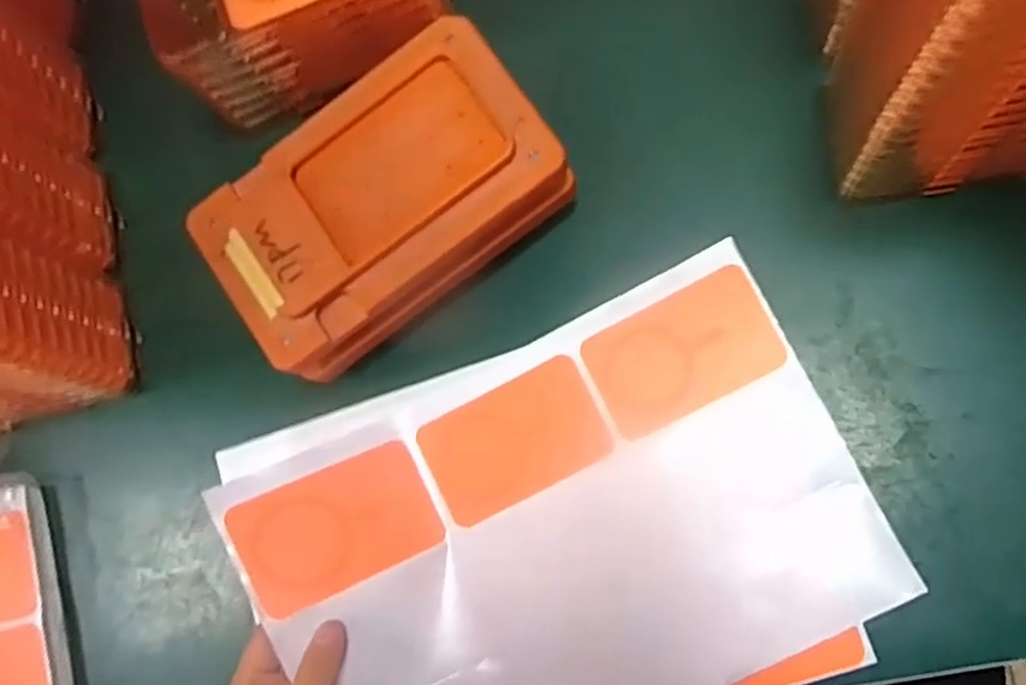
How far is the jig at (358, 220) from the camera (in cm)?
43.3
